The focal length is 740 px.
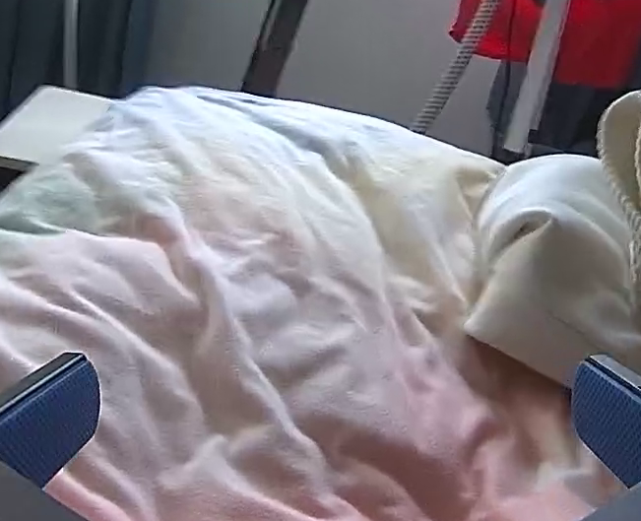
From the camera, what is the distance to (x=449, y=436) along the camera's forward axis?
1.091ft

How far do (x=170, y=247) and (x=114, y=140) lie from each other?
0.168 meters

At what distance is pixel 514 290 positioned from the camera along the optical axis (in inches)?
15.44

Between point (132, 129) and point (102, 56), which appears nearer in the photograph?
point (132, 129)

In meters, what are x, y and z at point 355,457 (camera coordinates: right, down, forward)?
(0.015, 0.086, 0.313)

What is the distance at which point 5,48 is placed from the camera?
175.1cm

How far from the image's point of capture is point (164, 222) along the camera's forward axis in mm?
414

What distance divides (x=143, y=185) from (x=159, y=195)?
0.054ft

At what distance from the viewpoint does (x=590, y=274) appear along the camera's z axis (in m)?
0.392

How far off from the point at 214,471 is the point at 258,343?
0.263 ft

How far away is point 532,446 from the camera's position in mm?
343

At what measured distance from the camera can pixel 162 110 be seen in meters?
0.571

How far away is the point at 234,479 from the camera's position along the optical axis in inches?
11.20

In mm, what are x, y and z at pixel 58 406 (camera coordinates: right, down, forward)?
(-44, 25, 117)

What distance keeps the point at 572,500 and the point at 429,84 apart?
1.448m

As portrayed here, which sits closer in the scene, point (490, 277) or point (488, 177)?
point (490, 277)
